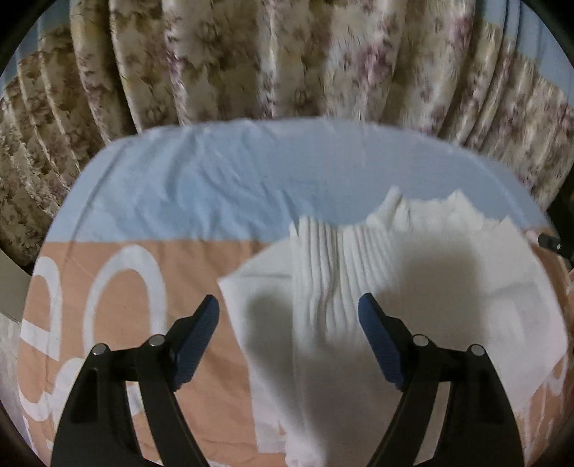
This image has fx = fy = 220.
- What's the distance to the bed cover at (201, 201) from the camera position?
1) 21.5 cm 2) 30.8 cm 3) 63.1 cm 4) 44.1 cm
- 1
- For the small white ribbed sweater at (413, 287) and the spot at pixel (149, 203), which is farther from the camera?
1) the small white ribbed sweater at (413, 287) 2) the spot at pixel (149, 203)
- 2
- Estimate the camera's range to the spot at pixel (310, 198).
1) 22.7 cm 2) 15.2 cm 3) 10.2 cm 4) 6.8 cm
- 1
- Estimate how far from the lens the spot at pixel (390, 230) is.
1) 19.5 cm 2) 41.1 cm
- 1
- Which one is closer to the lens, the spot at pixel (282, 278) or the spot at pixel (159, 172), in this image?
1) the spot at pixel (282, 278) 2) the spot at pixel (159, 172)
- 1
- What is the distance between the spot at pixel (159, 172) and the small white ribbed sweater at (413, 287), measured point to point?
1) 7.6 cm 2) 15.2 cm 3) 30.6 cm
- 3
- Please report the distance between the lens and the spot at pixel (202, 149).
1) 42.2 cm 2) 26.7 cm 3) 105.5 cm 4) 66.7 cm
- 2
